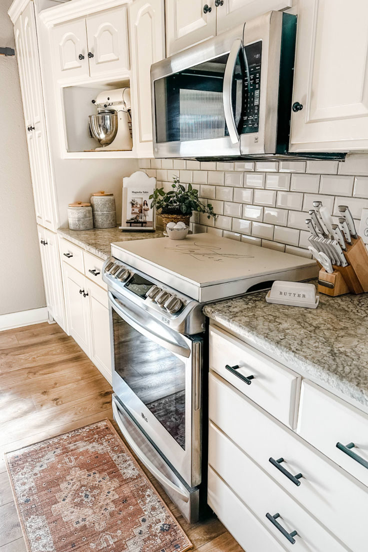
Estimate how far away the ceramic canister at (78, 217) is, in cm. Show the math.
Endpoints: (80, 201), (80, 230)
Physical span ~ 19.7 cm
Span in the image = 230 - 201 = 29 px
Focal length ~ 380 px
Distance = focal length * physical span / span in the image = 380 * 19.7 / 29 = 258.1 cm
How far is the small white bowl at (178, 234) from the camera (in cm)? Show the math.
Endpoints: (166, 233), (188, 232)
Physical span ~ 10.6 cm
Span in the image = sqrt((188 - 166)**2 + (233 - 232)**2) = 22 px
Distance = focal length * physical span / span in the image = 380 * 10.6 / 22 = 183.1 cm
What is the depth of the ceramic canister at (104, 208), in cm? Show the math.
Endpoints: (102, 191), (102, 228)
Physical span ~ 25.7 cm
Span in the image = 228 - 191 = 37 px
Distance = focal length * physical span / span in the image = 380 * 25.7 / 37 = 263.9 cm
